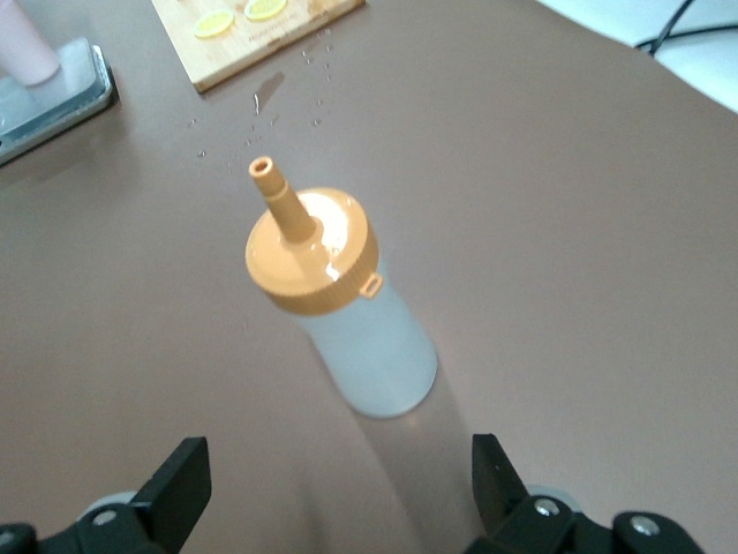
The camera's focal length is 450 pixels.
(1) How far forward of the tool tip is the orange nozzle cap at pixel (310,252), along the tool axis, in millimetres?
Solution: 16 mm ahead.
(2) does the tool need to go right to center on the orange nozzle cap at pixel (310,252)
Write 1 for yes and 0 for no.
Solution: 0
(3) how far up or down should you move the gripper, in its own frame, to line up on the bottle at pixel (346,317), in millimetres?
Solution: The TCP, moving up or down in the gripper's own frame to center on the bottle at pixel (346,317), needs to go 40 mm up.
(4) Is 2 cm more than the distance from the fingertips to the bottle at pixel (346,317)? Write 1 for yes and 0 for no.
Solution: 0
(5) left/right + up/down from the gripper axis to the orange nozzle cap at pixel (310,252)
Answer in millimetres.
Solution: Move the gripper 12 mm left and 69 mm up.
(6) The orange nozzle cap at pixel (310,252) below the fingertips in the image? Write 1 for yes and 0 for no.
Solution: 0.
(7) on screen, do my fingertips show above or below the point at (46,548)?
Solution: The fingertips appear above the point at (46,548) in the camera image.
